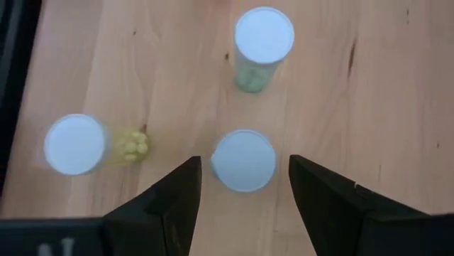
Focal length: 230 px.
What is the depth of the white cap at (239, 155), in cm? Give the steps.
True span ≈ 2.5 cm
Endpoints: (223, 138), (267, 183)
Span in pixels = √((267 − 223)² + (183 − 138)²) = 63 px
Distance = focal length × true span / span in pixels = 230 × 2.5 / 63 = 9.1 cm
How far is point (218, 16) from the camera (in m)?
0.164
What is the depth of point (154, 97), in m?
0.159
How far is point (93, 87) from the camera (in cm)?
16.0
